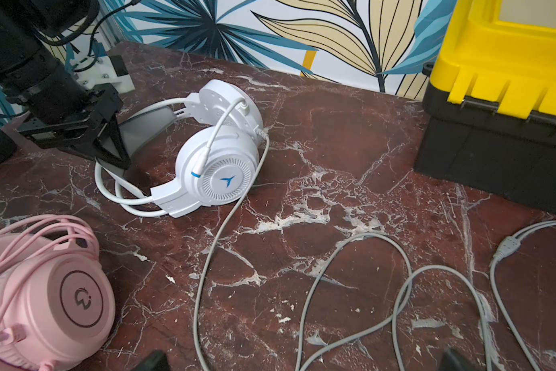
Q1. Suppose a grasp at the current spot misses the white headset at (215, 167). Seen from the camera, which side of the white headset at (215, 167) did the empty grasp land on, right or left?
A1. Right.

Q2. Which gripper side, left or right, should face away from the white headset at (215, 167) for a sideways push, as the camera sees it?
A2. Right.

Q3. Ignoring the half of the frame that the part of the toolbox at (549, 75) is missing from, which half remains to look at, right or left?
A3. Right.

